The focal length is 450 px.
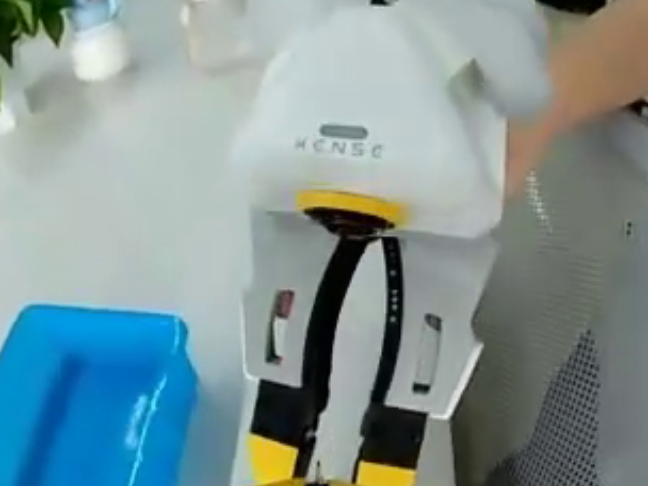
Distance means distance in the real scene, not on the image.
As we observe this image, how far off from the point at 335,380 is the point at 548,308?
0.454ft

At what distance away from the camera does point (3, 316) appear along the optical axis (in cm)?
30.8

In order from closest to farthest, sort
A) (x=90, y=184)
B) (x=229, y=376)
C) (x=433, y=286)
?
(x=433, y=286) < (x=229, y=376) < (x=90, y=184)

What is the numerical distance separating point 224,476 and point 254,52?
63.1 centimetres

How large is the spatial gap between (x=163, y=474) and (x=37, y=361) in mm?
117

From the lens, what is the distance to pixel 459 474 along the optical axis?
0.252m

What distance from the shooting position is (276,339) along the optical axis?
16.2 centimetres

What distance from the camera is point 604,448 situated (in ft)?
0.599

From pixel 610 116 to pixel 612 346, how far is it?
0.134m

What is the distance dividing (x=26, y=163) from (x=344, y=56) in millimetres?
553

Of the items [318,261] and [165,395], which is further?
[165,395]

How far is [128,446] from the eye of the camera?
0.761 ft

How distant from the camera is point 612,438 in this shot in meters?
0.180

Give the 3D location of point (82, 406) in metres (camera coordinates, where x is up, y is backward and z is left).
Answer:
(-0.105, -0.249, 0.158)

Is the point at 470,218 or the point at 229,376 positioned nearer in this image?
the point at 470,218

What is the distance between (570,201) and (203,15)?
20.30 inches

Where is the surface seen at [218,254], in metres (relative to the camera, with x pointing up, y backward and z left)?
(-0.009, -0.351, 0.084)

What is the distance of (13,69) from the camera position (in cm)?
51.2

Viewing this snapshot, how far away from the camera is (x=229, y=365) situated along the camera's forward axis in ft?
0.912

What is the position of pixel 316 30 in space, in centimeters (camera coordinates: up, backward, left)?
(5.1, -10.0, 0.2)

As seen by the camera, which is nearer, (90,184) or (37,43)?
(90,184)

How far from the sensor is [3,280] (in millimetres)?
338

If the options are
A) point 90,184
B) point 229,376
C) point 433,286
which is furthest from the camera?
point 90,184
